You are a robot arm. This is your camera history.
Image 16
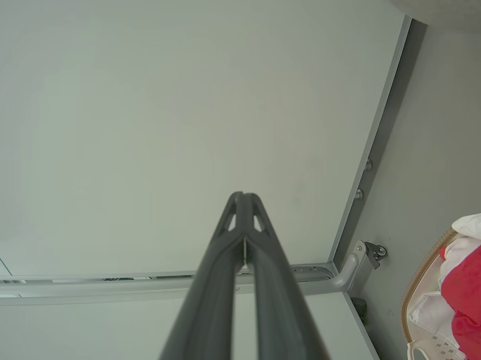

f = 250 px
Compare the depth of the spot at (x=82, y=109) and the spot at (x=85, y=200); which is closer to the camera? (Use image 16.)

the spot at (x=82, y=109)

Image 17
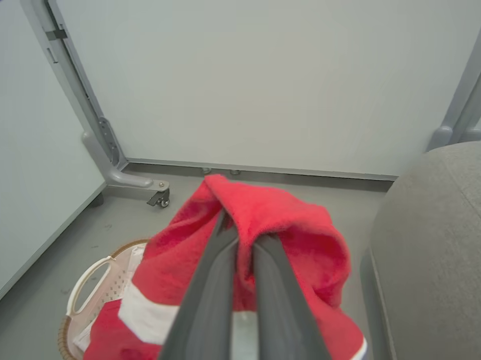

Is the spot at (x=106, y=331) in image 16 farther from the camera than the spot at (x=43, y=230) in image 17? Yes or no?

yes

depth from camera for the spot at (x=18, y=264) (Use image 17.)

~53.2cm

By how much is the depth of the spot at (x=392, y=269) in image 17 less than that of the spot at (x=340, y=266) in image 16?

60.4cm

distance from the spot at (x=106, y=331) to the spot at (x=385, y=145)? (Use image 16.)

~96.7cm

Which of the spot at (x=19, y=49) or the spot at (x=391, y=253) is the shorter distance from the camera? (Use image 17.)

the spot at (x=391, y=253)

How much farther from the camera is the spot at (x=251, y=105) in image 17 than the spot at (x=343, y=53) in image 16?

9.1cm

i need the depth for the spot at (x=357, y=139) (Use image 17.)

~64.7cm

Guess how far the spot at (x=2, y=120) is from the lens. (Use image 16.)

~55.0cm

